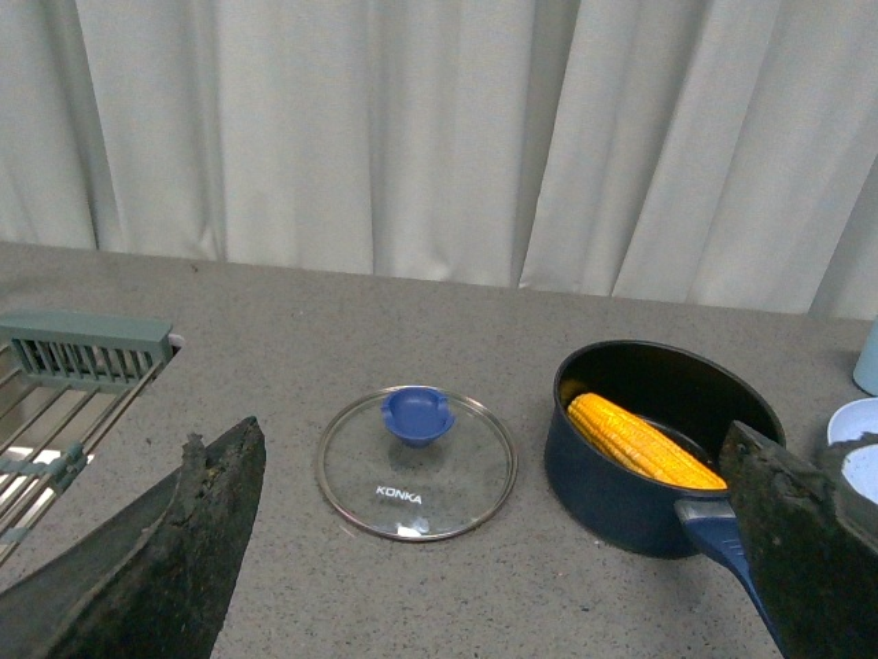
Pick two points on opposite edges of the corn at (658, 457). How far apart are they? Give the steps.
Real size ≈ 13.0 cm
Opposite edges: (569, 405), (712, 489)
Apparent size = √((712 - 569)² + (489 - 405)²) = 166 px
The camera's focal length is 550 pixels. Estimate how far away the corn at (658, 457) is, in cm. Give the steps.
Distance = focal length · real size / apparent size = 550 · 13.0 / 166 = 43.1 cm
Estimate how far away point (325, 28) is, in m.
0.577
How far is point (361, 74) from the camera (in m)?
0.602
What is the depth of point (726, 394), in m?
0.450
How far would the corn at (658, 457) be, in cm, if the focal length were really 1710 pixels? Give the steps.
Distance = focal length · real size / apparent size = 1710 · 13.0 / 166 = 133.9 cm
